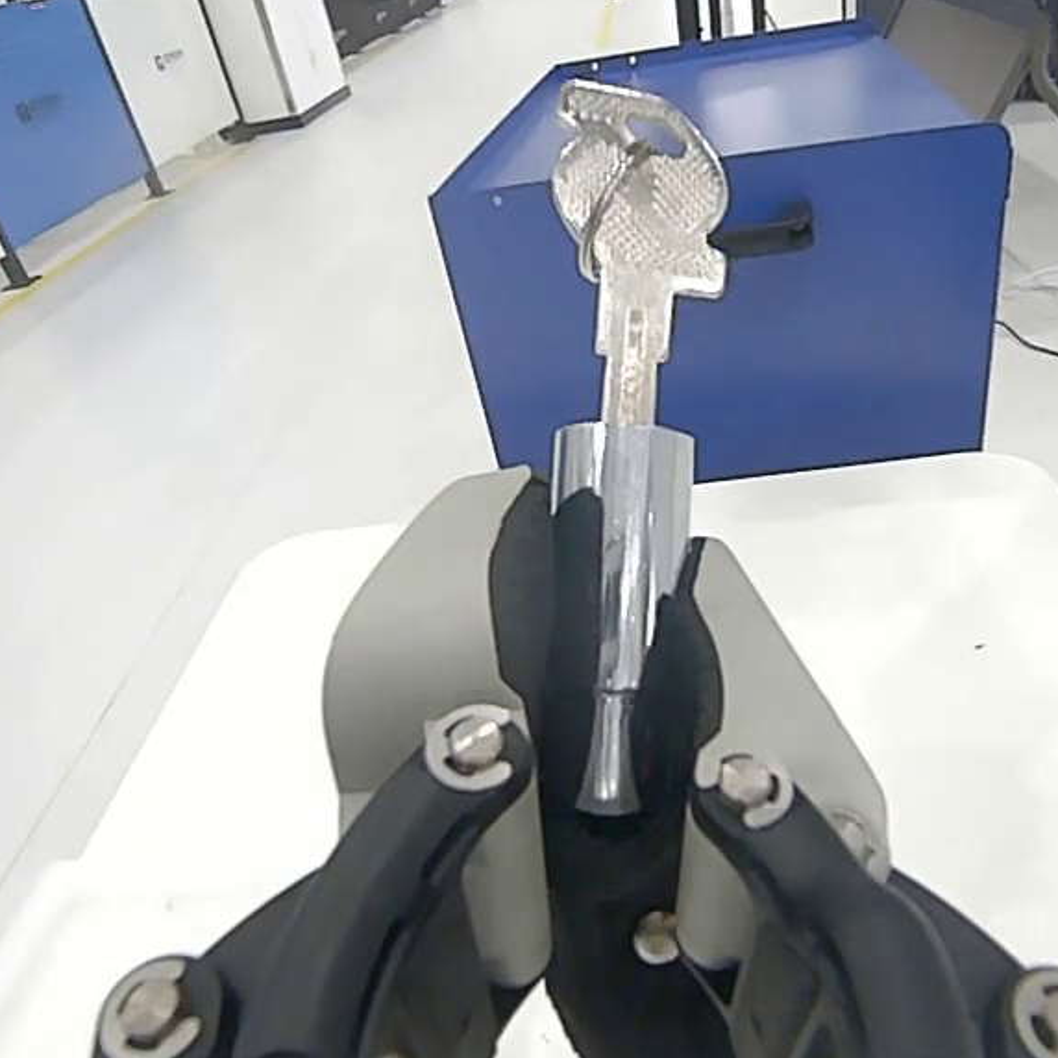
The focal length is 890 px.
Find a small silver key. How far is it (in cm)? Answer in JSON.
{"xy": [642, 193], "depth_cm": 13.6}
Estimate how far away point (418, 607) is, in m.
0.10
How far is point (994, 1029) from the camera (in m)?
0.07
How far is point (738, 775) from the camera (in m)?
0.09
